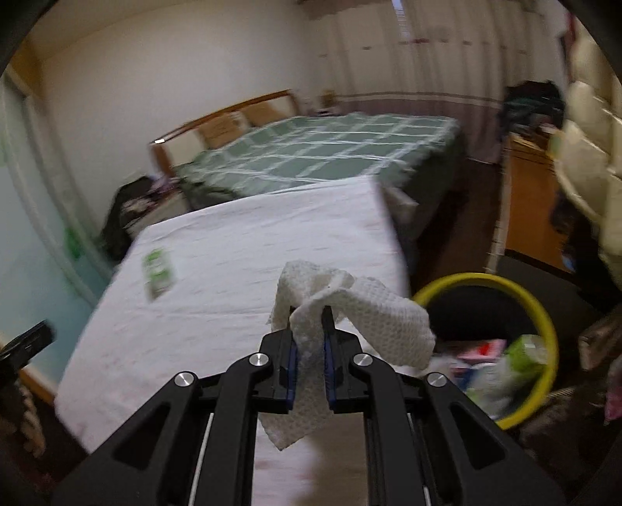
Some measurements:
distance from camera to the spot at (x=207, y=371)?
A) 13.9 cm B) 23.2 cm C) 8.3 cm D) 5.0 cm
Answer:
B
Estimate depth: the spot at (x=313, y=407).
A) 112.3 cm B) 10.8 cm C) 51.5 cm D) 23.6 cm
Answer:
B
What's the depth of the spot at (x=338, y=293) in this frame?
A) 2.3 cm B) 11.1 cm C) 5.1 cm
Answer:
B
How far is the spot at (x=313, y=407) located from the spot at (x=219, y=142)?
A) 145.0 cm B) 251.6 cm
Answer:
B
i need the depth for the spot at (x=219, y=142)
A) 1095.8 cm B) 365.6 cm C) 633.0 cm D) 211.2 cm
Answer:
D
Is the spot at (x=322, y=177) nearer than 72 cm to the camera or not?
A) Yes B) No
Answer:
B
